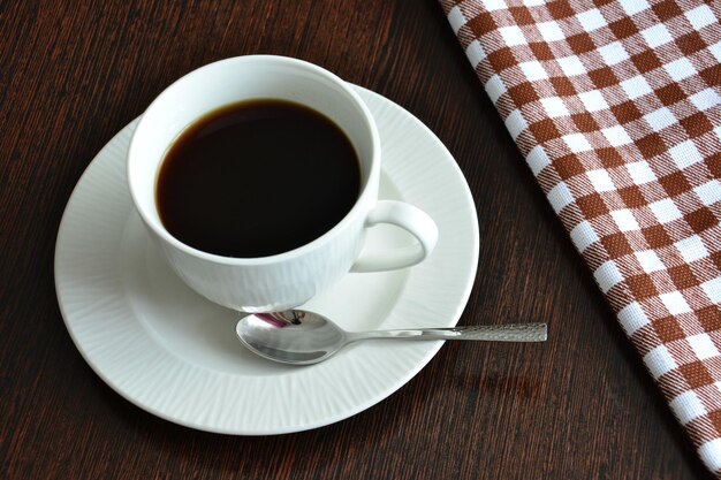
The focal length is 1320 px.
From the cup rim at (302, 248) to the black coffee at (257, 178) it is 4.8 centimeters.
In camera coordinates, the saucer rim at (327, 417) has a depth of 46.5 centimeters.
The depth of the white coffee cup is 44.9 centimeters.
